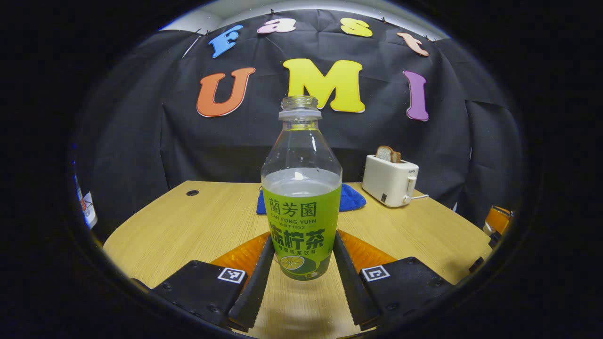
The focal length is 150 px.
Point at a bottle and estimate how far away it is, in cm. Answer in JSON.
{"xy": [302, 167], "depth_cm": 9.2}
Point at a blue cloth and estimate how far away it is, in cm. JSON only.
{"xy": [352, 201], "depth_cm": 41.6}
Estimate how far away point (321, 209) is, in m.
0.09
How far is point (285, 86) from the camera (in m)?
0.49
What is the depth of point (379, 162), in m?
0.43
